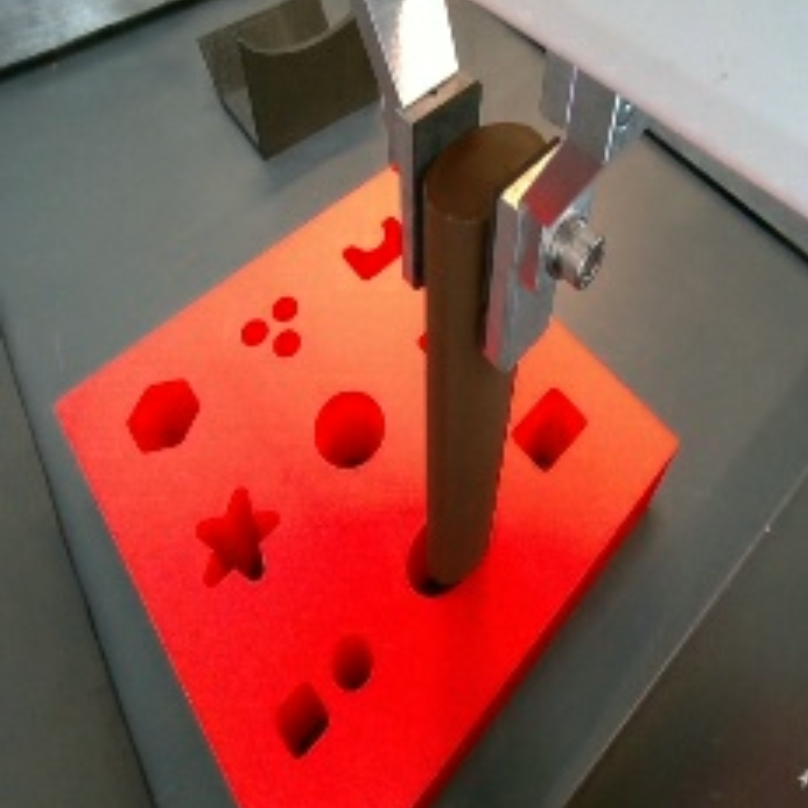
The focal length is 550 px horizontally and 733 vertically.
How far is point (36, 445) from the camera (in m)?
0.33
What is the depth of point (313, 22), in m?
0.52
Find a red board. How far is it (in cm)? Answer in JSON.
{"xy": [253, 463], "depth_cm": 26.7}
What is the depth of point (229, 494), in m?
0.26
